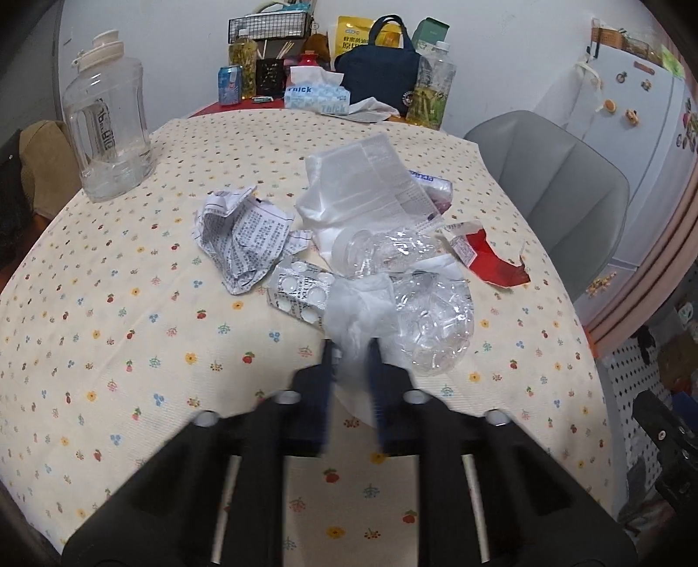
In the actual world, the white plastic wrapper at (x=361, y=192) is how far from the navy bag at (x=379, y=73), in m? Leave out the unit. 0.558
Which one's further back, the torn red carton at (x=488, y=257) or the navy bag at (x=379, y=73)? navy bag
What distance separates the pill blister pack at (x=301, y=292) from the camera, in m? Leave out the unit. 0.155
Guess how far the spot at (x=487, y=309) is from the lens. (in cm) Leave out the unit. 19.3
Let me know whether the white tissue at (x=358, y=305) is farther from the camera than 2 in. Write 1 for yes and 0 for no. 1
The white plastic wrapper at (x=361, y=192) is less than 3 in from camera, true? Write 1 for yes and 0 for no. 0
